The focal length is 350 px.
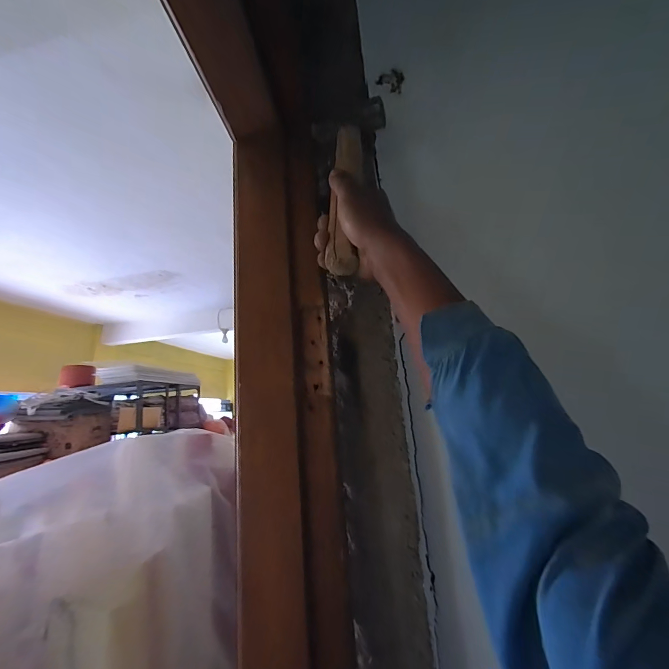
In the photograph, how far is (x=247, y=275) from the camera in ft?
1.352

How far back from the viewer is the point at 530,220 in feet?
1.640

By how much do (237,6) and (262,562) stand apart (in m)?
0.518

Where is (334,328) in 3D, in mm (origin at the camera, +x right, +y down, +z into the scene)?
(0, -8, 447)

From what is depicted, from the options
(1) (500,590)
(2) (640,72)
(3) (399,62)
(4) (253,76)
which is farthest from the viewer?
(3) (399,62)

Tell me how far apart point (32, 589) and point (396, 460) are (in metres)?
1.633

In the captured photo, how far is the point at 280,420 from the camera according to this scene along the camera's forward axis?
1.218 feet

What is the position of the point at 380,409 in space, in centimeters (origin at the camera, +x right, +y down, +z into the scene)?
(5.5, 8.9, 41.5)

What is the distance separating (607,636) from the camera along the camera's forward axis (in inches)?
6.10

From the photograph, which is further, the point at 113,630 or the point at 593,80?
the point at 113,630

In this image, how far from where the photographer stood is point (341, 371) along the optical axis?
0.436 m

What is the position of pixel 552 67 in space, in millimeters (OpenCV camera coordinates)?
(310, -379, 495)

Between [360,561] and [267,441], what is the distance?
0.560 feet

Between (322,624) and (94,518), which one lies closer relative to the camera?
(322,624)

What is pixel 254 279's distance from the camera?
0.406 meters

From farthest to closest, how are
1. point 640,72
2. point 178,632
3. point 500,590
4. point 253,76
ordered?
point 178,632
point 640,72
point 253,76
point 500,590

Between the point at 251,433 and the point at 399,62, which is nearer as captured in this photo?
the point at 251,433

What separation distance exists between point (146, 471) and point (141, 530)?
528 mm

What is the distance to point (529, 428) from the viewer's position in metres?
0.223

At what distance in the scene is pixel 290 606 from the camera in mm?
321

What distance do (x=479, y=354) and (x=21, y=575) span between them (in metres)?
1.724

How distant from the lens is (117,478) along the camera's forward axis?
1.863m

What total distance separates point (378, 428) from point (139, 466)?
81.71 inches
